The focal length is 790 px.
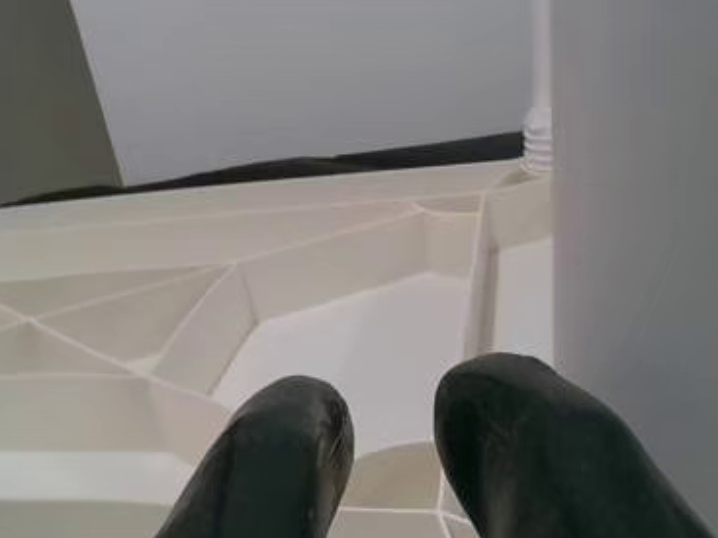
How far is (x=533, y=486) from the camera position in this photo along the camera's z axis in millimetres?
72

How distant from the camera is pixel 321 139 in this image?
1.934 feet

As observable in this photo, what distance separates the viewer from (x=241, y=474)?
6.9 centimetres

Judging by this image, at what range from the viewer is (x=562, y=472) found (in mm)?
69

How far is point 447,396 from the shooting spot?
0.095 metres

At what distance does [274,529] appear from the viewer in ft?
0.208
